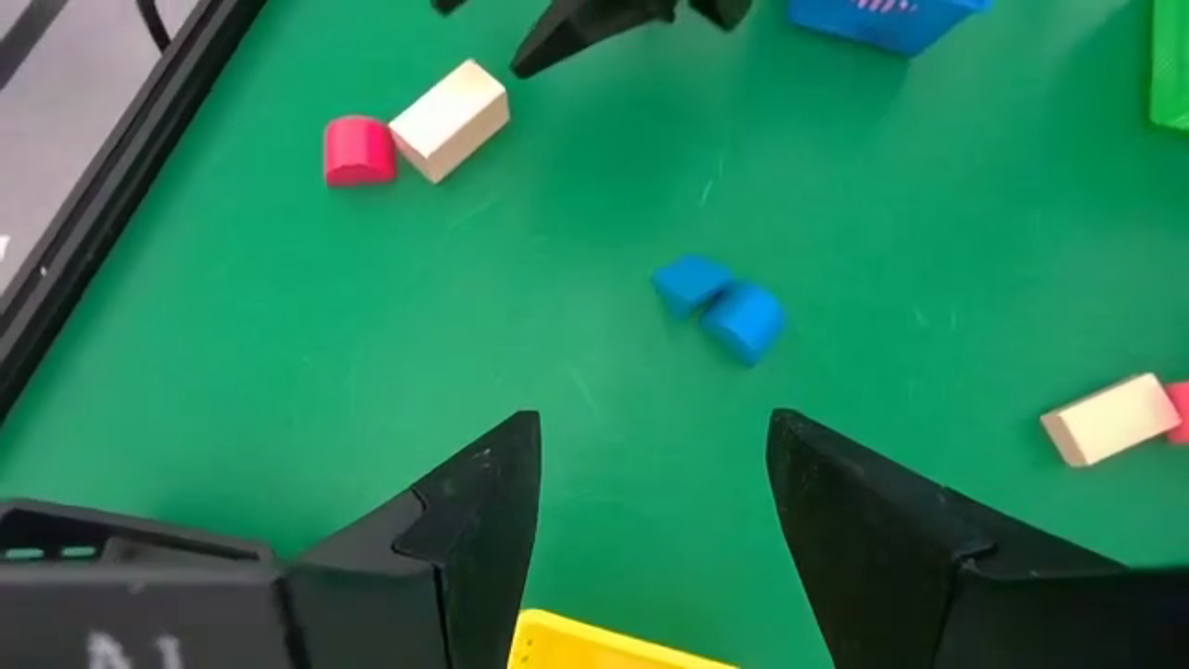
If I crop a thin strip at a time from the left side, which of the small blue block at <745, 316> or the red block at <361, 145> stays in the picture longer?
the small blue block
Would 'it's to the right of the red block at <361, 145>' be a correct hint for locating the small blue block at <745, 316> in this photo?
yes
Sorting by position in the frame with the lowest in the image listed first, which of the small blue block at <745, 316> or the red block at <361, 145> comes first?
the small blue block
